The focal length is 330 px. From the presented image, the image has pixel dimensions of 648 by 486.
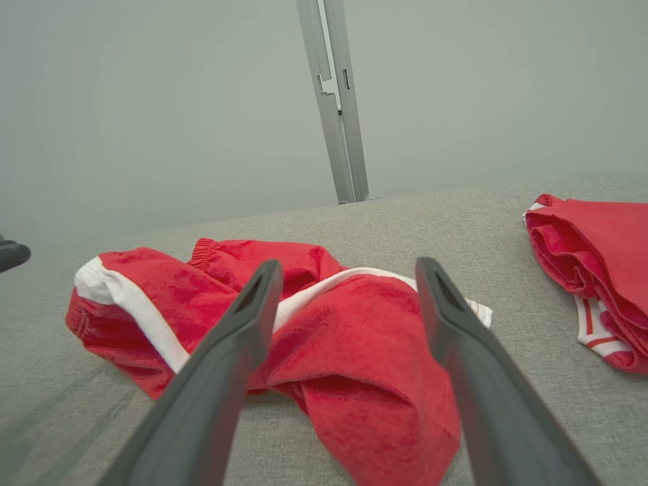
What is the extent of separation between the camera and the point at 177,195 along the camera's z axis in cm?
80.8

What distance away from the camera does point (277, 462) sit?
0.596ft

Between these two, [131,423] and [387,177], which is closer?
[131,423]

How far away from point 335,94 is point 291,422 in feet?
1.98

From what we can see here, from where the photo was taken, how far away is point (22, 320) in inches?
13.87

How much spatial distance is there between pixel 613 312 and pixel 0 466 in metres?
0.40

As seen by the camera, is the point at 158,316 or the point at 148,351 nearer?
the point at 158,316

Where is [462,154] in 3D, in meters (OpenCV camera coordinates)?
(0.288, -0.183, 0.679)

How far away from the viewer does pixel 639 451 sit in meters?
0.15

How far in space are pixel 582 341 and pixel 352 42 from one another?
1.968 feet

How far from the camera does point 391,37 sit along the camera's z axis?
0.59 metres

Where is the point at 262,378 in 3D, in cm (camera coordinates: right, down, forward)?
(-3.4, 7.6, 18.8)

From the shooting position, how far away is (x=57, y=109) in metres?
0.73

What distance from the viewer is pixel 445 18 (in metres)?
0.56

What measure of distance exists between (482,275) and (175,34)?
68.6 cm

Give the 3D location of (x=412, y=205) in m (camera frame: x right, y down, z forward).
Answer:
(0.109, -0.046, 0.407)

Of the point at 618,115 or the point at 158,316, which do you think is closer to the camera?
the point at 158,316

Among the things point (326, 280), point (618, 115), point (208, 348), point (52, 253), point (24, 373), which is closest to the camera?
point (208, 348)

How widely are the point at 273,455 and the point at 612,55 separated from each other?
2.604 ft

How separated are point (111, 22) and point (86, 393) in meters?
0.69

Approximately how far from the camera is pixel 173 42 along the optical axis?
634 millimetres

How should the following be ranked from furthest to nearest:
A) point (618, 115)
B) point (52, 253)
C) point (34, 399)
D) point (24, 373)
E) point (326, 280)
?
point (618, 115), point (52, 253), point (24, 373), point (34, 399), point (326, 280)

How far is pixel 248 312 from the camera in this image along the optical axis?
0.286 ft
